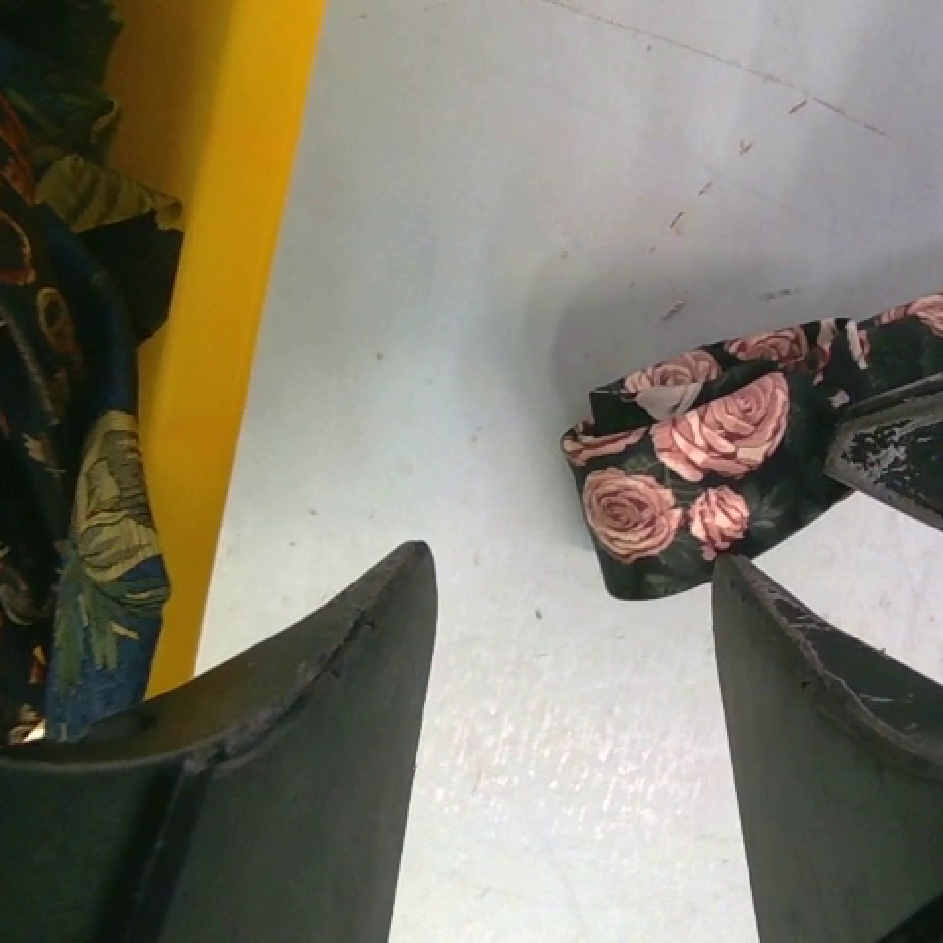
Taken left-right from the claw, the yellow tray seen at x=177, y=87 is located 6.9 cm to the left.
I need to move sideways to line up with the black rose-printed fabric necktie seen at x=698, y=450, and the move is 2.7 cm to the right.
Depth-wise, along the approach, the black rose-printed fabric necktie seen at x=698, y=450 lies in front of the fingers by 3.3 cm.
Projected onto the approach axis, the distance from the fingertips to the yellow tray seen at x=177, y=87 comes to 6.7 cm.
